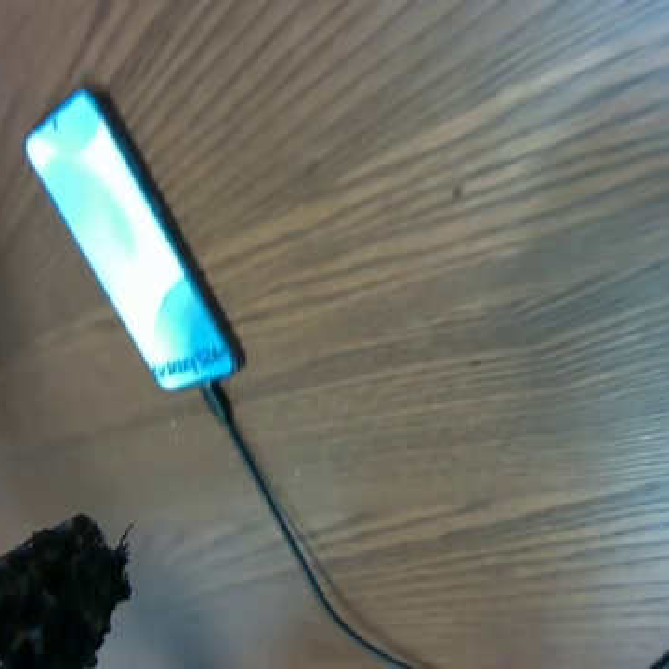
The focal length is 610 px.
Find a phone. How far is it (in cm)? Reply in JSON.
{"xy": [80, 151], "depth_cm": 30.3}
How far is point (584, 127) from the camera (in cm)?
20.0
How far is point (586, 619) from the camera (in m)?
0.292
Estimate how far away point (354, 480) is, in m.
0.326
